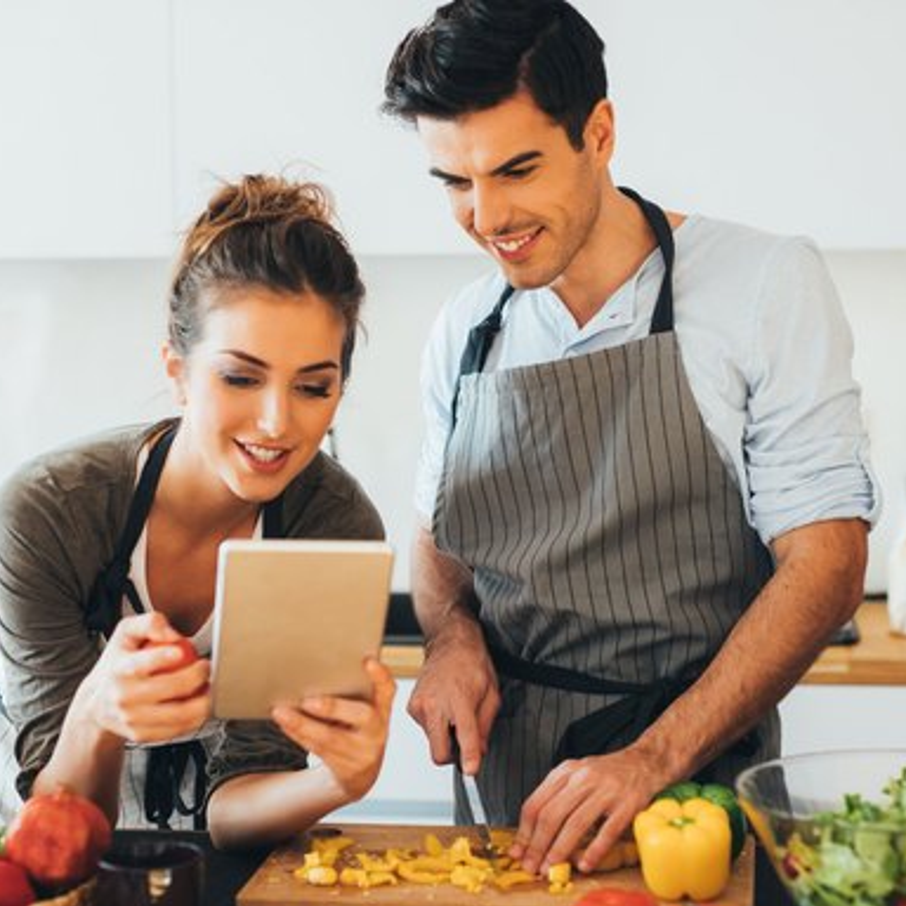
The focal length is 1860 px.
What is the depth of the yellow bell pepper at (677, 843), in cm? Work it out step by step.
Edges: (692, 797), (692, 902)
Physical size: about 9.5 cm
Apparent size = 902 - 797 = 105 px
Distance = focal length * physical size / apparent size = 1860 * 9.5 / 105 = 168.3 cm
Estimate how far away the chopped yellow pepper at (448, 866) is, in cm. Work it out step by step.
Edges: (298, 864), (568, 868)
Physical size: about 25.5 cm
Apparent size = sqrt((568 - 298)^2 + (868 - 864)^2) = 270 px
Distance = focal length * physical size / apparent size = 1860 * 25.5 / 270 = 175.7 cm
